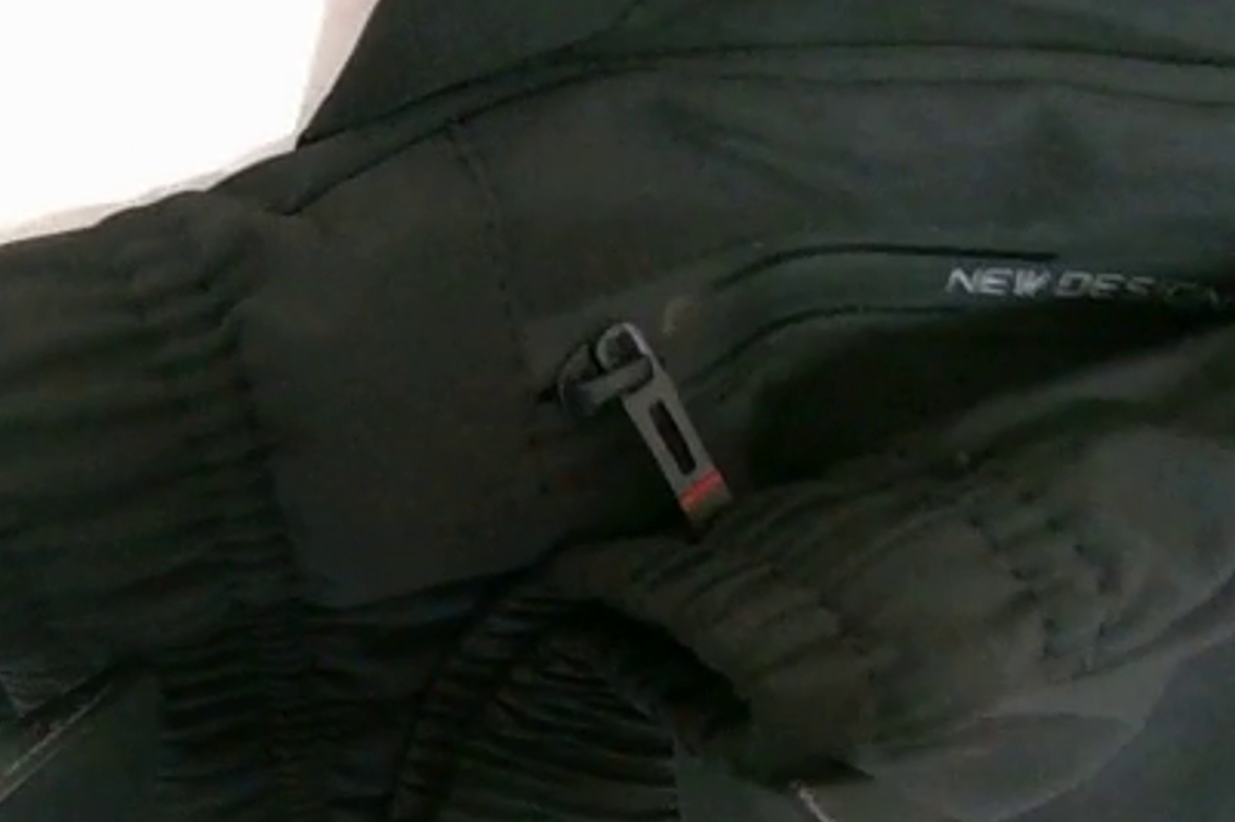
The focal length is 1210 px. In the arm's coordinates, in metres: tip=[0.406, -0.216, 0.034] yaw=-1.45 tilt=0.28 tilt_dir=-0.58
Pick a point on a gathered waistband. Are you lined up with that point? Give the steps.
Gathered waistband: at (432, 734)
Where the gripper would land: (413, 695)
Error right in the image ≈ 0.002 m
Error up in the image ≈ -0.002 m
Image right, in the arm's axes = (cos(yaw), sin(yaw)) = (cos(-1.45), sin(-1.45)) = (0.121, -0.993)
Image up, in the arm's axes = (-sin(yaw), cos(yaw)) = (0.993, 0.121)
Move = error right × image right + error up × image up = 0.002 × (0.121, -0.993) + (-0.002) × (0.993, 0.121) = (-0.002, -0.002) m
Goal = tip + move = (0.406, -0.216) + (-0.002, -0.002) = (0.404, -0.218) m
Distance to move = √((-0.002)² + (-0.002)²) = 0.003 m
Lined up (within 0.02 m)? 0.003 < 0.02, so yes
